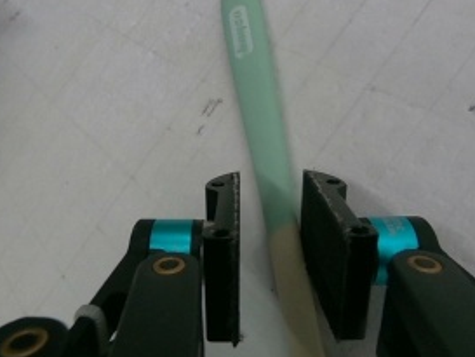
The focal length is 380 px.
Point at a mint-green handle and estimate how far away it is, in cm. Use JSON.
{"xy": [244, 21], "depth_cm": 14.4}
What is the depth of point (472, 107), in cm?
9.8
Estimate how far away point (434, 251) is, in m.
0.069
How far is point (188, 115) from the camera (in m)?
0.144
